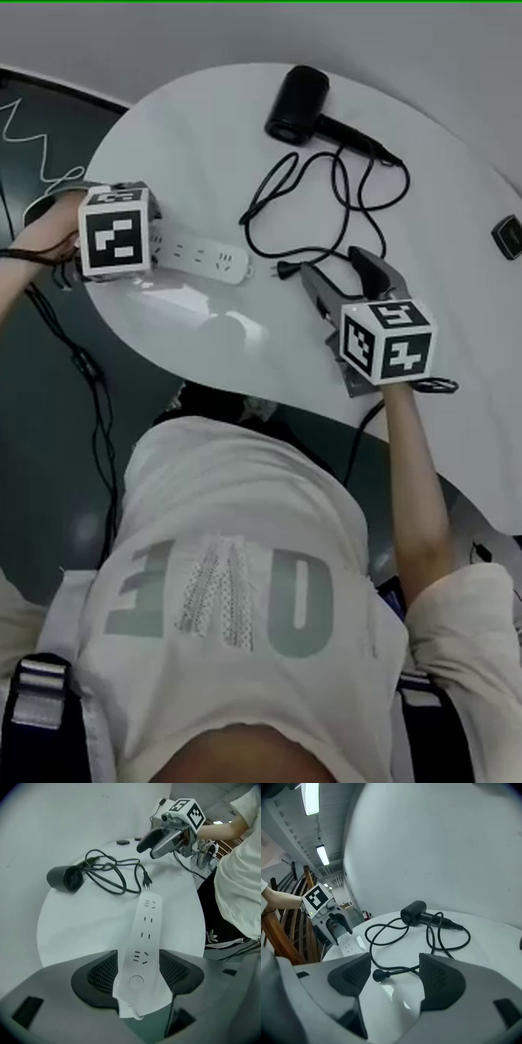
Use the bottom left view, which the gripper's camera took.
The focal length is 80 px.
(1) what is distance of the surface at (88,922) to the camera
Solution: 0.173 metres.
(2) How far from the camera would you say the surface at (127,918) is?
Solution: 0.175 metres.
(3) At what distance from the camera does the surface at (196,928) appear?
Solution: 0.158 metres.
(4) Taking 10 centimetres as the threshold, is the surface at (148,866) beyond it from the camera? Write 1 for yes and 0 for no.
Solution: 1
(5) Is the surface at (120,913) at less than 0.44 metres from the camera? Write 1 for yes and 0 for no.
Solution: 1
